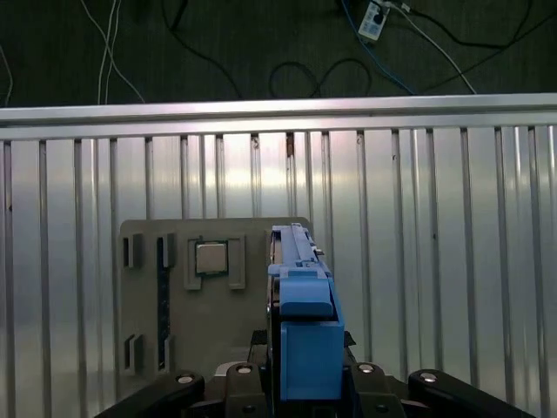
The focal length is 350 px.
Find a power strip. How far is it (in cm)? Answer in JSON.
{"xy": [374, 21], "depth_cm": 122.8}
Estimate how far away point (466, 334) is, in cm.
38.7
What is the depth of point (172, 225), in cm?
37.8
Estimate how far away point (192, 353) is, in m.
0.372
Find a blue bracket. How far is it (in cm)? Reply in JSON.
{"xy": [312, 340], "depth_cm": 11.0}
